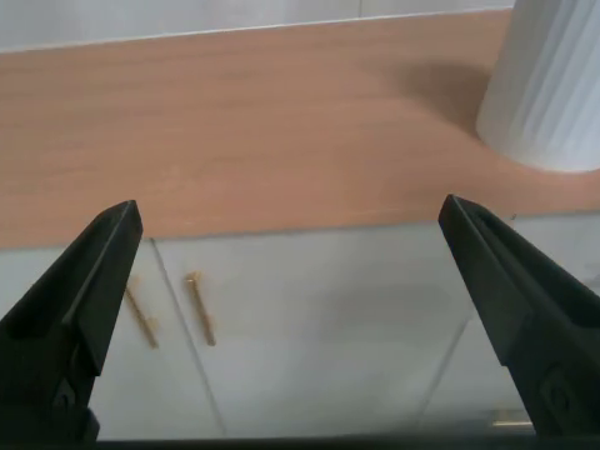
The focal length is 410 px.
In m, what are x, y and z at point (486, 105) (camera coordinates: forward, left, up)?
(0.484, -0.211, 0.137)

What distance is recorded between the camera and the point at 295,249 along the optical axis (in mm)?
450

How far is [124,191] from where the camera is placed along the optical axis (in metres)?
0.445

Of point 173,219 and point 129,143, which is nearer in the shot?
point 173,219

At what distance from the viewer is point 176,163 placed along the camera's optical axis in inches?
19.15

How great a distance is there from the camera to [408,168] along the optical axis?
1.557 feet

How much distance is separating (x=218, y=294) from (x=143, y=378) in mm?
297

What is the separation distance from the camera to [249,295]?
507mm

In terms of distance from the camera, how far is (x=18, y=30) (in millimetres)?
788

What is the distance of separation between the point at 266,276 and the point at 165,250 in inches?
4.86

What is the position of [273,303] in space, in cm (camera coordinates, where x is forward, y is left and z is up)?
(52.8, 3.7, -10.1)

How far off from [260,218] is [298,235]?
0.046 meters

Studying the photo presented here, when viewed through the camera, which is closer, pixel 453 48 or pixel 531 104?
pixel 531 104

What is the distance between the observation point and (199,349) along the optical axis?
60.5 centimetres

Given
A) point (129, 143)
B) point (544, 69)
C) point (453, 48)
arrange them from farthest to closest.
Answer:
point (453, 48), point (129, 143), point (544, 69)

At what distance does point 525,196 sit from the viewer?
44.1 centimetres

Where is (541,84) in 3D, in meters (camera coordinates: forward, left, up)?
(0.419, -0.235, 0.138)

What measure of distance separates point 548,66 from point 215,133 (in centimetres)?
37.4

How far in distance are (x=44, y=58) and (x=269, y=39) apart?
17.81 inches

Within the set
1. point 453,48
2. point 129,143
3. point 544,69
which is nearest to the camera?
point 544,69

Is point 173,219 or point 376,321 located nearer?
point 173,219

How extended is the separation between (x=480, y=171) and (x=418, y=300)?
0.188 meters

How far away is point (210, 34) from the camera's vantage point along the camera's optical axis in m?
0.830
